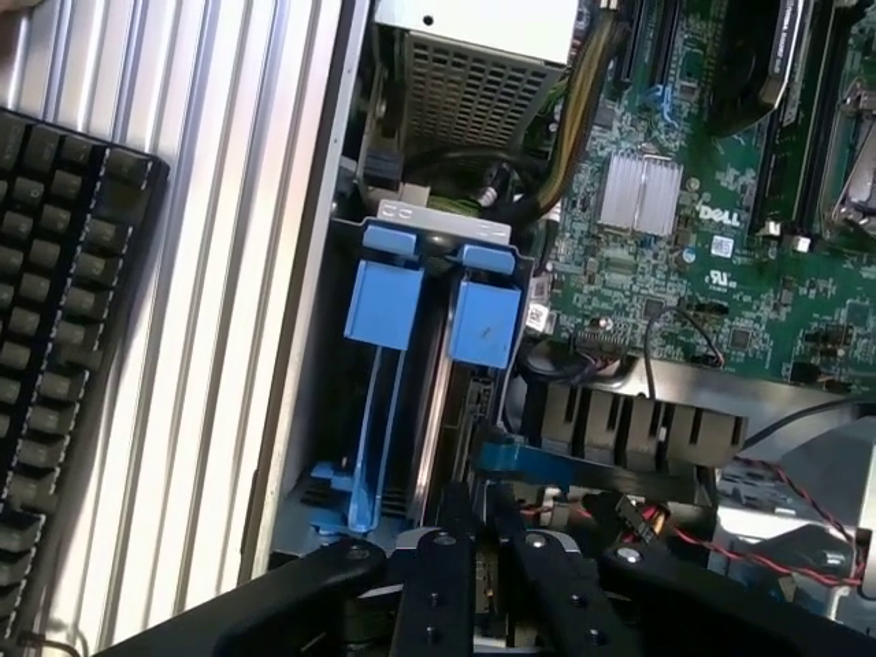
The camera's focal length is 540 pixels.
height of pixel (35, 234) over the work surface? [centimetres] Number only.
3.6

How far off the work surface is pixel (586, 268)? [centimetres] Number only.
3.0

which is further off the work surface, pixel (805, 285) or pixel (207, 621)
pixel (207, 621)

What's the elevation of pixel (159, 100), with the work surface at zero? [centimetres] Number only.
0.0

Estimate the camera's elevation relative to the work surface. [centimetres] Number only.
34.1

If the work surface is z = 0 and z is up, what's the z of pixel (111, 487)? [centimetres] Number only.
0.0

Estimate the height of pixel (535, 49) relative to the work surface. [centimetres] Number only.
17.4

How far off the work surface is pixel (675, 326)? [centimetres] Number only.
2.9

